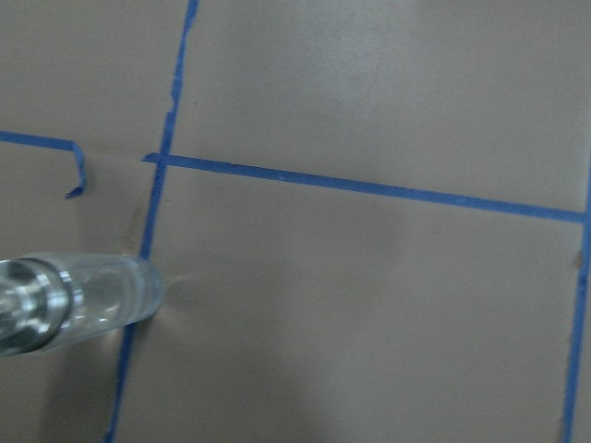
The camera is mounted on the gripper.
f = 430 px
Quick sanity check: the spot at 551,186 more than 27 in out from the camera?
no
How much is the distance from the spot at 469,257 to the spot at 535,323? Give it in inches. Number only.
3.2
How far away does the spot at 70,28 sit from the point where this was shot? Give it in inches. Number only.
16.0
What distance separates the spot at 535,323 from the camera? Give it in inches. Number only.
15.1
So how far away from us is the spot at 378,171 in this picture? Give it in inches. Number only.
15.5
